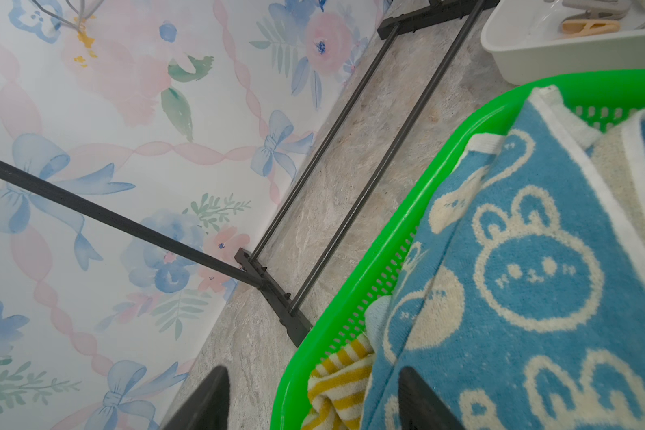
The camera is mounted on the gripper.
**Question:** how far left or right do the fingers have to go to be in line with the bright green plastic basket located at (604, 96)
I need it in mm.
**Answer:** right by 197

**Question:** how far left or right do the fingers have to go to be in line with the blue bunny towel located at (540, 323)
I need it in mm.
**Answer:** right by 101

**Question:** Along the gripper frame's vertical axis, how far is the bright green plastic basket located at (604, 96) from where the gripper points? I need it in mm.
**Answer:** up by 75

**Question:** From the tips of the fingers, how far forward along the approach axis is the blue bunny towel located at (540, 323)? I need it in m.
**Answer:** 0.03

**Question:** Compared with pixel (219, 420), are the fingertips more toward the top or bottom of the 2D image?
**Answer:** top

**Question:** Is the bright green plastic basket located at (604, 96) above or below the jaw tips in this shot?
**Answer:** above

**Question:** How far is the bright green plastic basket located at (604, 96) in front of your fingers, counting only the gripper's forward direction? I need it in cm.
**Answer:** 14

